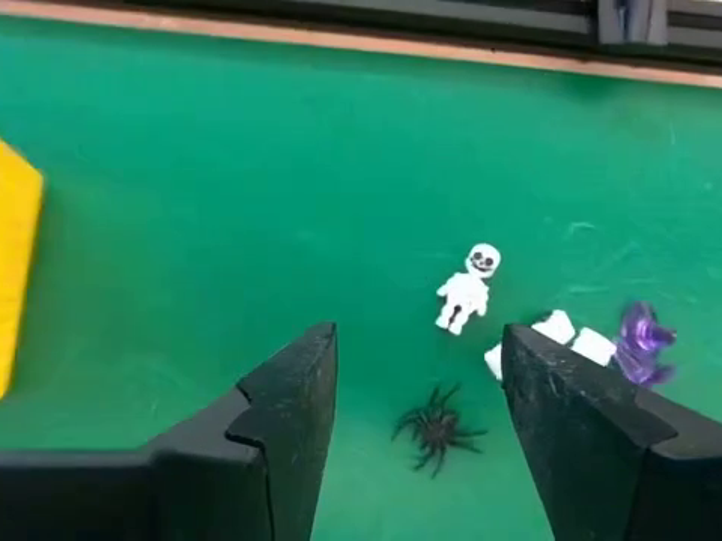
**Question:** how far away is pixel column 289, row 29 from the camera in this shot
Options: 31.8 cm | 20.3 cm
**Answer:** 20.3 cm

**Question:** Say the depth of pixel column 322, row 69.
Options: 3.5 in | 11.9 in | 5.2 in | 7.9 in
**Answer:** 7.9 in

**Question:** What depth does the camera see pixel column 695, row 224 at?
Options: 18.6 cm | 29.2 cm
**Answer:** 18.6 cm

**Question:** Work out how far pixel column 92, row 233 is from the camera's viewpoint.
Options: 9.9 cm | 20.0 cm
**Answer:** 20.0 cm

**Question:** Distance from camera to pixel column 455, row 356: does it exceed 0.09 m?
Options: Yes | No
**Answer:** Yes

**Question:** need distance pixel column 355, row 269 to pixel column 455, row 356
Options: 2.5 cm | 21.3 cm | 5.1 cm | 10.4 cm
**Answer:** 5.1 cm

